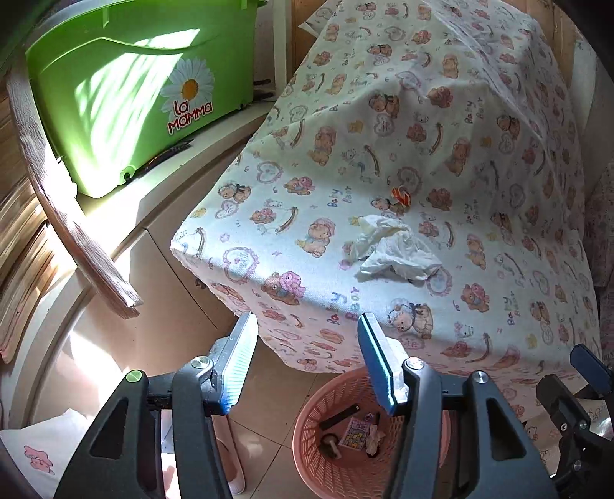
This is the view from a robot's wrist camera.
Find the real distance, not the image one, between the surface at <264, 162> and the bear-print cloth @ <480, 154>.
271mm
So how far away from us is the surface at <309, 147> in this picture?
263mm
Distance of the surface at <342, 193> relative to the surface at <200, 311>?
347mm
